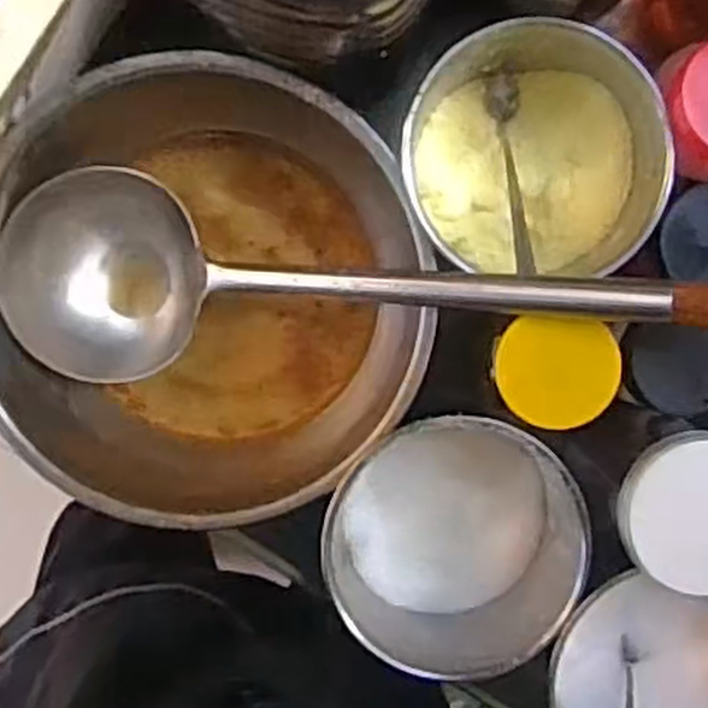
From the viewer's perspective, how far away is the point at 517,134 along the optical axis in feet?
2.011

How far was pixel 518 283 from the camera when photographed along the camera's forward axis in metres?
0.512

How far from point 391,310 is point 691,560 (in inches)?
9.90

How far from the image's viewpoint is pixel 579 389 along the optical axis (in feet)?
1.703

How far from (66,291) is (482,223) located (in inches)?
10.45

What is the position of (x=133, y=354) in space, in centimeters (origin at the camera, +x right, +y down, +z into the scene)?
(-14.0, 0.0, 61.3)

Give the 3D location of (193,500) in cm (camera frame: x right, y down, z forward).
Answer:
(-10.3, 9.5, 62.1)

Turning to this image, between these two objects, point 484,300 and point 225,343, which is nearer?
point 484,300

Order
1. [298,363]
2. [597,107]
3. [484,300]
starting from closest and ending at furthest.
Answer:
[484,300]
[597,107]
[298,363]

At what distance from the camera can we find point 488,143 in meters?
0.611

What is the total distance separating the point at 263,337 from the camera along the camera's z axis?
654mm

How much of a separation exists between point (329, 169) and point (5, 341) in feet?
0.748

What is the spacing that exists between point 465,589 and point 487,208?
25.8cm

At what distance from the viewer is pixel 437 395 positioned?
651mm

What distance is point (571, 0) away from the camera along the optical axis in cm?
50.5

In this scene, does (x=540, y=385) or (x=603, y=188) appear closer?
(x=540, y=385)

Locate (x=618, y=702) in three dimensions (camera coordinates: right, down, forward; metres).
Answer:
(0.175, 0.231, 0.608)

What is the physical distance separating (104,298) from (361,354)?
169 millimetres

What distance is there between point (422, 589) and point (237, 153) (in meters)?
0.315

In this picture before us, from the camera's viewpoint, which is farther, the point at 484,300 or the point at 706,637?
the point at 706,637

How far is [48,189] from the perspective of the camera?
591mm

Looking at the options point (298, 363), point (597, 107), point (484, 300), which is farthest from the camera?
point (298, 363)

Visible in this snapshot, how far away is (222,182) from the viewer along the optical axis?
0.621 metres
